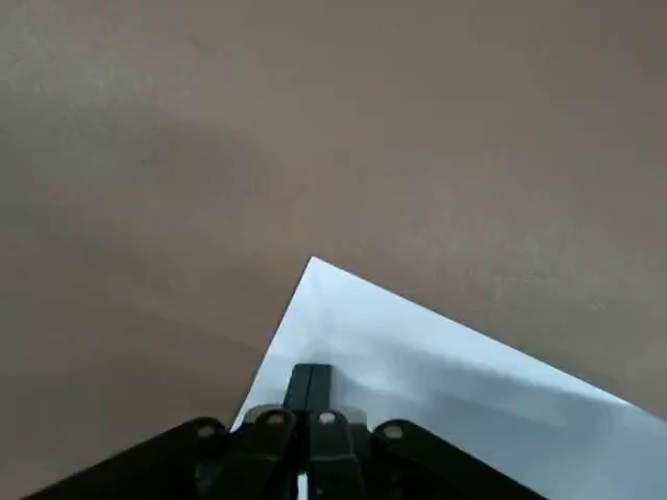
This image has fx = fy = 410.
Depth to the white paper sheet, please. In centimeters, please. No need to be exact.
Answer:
It's about 17 cm away.
